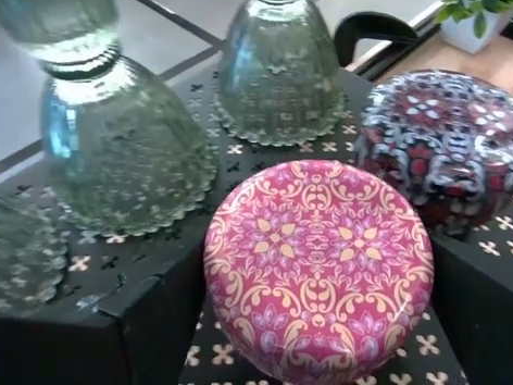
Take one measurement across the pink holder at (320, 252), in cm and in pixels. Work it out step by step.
Real size ≈ 5.9 cm
Opposite edges: (205, 272), (433, 272)
Apparent size = 433 - 205 = 228 px
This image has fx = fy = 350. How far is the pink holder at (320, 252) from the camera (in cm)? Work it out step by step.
Depth = focal length * real size / apparent size = 350 * 5.9 / 228 = 9.1 cm
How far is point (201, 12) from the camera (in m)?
1.745
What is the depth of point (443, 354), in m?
0.117
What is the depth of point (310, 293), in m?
0.086
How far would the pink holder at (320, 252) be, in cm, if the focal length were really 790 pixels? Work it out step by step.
Depth = focal length * real size / apparent size = 790 * 5.9 / 228 = 20.4 cm
